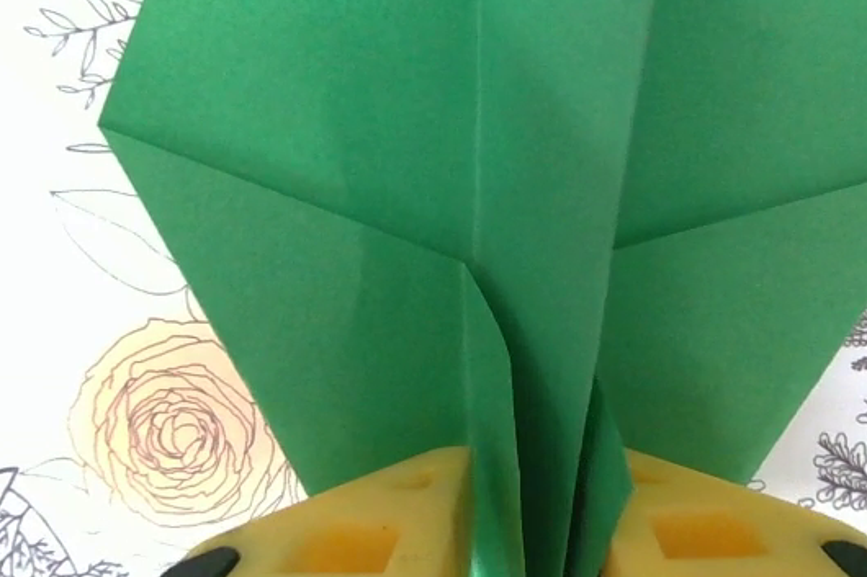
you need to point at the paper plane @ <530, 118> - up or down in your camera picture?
up
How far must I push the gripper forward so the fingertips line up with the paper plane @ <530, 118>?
0.4 inches
